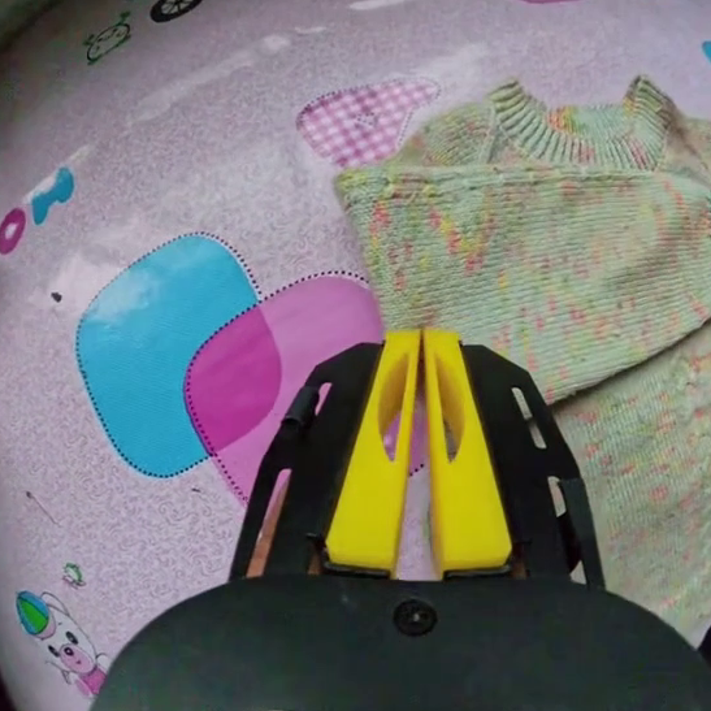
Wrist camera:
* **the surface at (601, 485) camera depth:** 6.8 inches
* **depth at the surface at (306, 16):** 7.8 inches
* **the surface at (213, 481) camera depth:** 7.4 inches
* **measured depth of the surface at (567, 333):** 6.8 inches
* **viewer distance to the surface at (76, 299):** 7.7 inches
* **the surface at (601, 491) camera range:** 6.8 inches
